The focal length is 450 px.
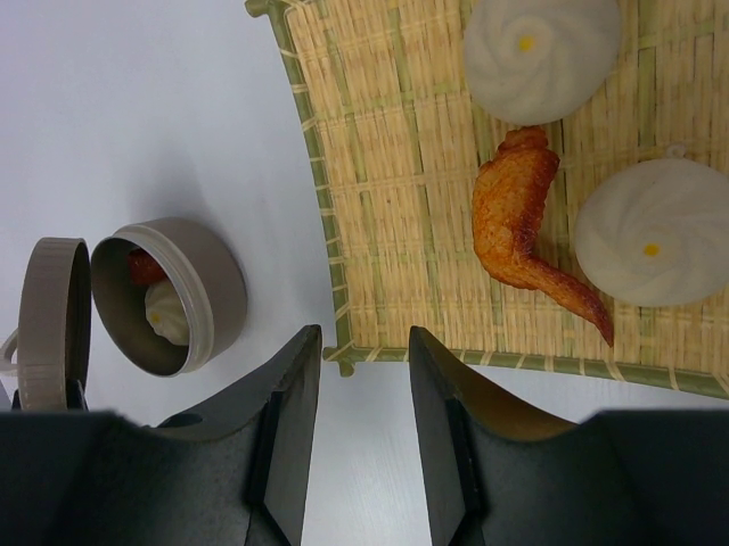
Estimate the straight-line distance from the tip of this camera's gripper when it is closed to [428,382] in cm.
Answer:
4.8

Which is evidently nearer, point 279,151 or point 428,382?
point 428,382

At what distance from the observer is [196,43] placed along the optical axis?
0.280 metres

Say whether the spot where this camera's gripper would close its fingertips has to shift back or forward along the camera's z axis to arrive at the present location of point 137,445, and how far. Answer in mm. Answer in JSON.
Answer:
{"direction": "back", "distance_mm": 110}

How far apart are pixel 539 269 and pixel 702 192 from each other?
0.068 meters

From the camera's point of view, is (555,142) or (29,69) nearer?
(555,142)

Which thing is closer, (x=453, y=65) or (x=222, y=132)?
(x=453, y=65)

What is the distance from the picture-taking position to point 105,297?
13.40 inches

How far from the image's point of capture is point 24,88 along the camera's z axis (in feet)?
1.263

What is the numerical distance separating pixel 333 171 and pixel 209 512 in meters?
0.218

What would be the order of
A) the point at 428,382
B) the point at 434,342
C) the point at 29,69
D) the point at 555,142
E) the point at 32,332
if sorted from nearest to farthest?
1. the point at 428,382
2. the point at 434,342
3. the point at 555,142
4. the point at 32,332
5. the point at 29,69

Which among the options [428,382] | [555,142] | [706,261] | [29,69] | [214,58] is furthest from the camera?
[29,69]

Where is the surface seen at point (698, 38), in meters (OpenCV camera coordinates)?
(0.121, -0.088, 0.162)

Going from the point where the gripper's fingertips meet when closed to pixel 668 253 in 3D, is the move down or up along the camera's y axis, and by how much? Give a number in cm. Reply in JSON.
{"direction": "up", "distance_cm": 2.8}

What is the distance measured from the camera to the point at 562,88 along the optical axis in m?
0.167

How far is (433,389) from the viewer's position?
0.096 m

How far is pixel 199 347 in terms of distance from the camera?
297 millimetres

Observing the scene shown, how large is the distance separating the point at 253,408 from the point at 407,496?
285 millimetres

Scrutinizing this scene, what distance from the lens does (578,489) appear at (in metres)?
0.039

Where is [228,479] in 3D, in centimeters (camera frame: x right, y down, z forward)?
(-1.7, 2.4, 5.4)

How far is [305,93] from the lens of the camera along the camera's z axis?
24.1 centimetres

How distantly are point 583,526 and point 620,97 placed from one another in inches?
7.52

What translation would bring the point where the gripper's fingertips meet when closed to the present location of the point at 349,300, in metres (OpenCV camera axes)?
(-0.010, -0.005, 0.123)

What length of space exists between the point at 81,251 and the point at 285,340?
143mm

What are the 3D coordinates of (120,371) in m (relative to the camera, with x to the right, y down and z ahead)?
(-0.265, 0.100, 0.471)

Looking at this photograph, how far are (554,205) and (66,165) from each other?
0.407 metres

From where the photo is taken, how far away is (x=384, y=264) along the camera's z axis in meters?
0.259
